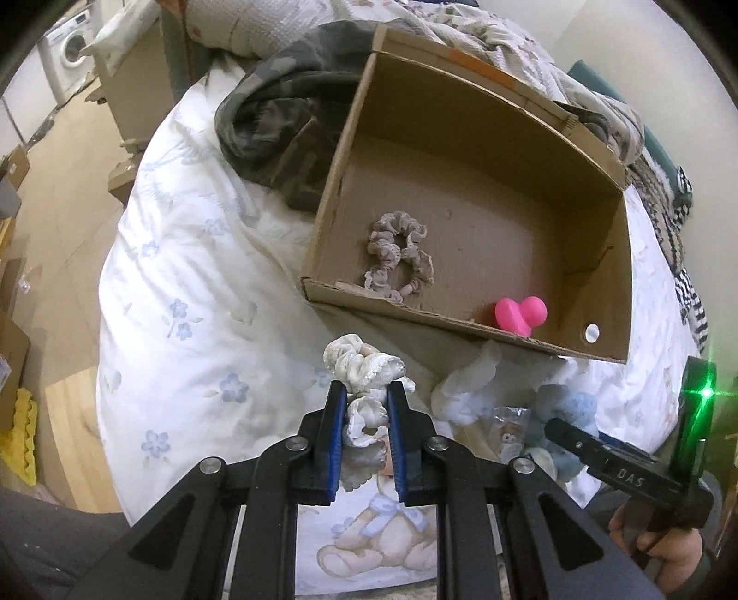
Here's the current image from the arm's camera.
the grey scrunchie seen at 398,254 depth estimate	8.8in
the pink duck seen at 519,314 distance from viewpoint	8.8in
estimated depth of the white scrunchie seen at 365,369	4.6in
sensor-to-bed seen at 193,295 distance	7.5in
